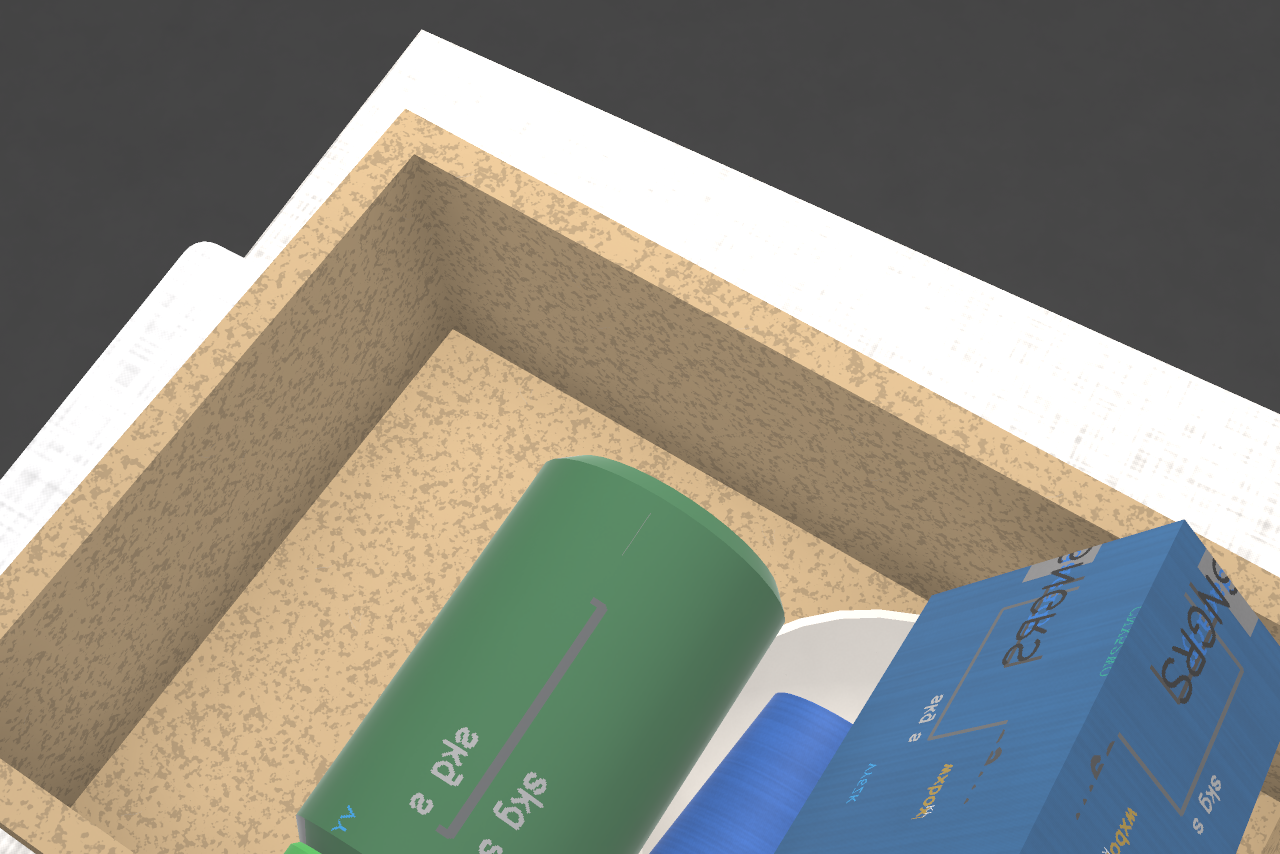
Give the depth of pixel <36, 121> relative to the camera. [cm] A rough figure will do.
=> Around 190 centimeters.
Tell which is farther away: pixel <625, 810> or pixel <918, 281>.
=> Probably pixel <918, 281>.
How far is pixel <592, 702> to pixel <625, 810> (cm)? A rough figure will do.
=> About 3 centimeters, straight-line.
